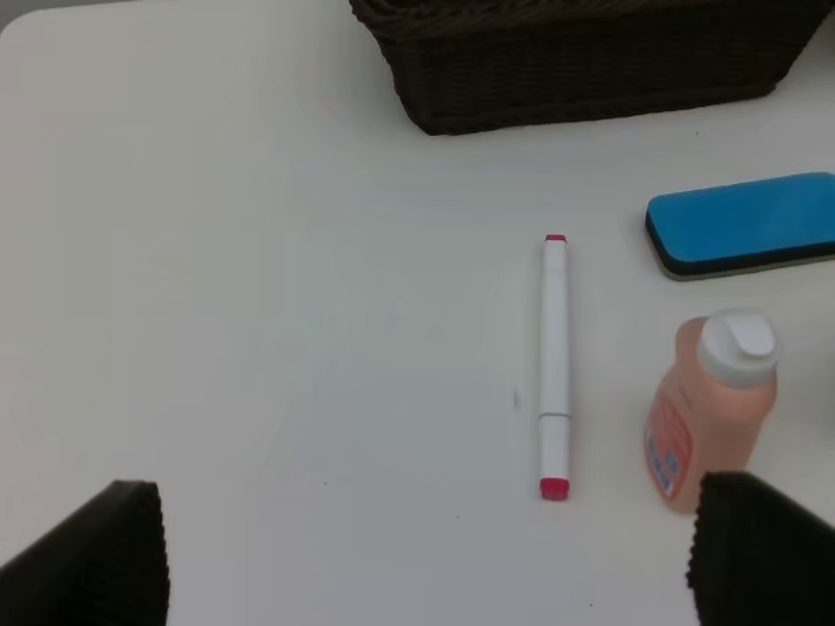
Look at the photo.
Prompt: Would the tool's pointing direction hit within 2cm of the dark basket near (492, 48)?
Response: no

Prompt: Approach-axis distance from fingertips to the dark basket, please. Report lengths in cm. A rough figure will do.
Response: 37cm

Prompt: Sideways, where's the pink bottle compared to the fingertips, in cm? A rough figure will do.
Response: right: 11cm

Prompt: How far do the fingertips need to slide left or right to match up with the marker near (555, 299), in cm? A rough figure will do.
Response: right: 8cm

Prompt: How far forward is the pink bottle, measured from the fingertips along where the gripper points, in cm? A rough figure will do.
Response: 16cm

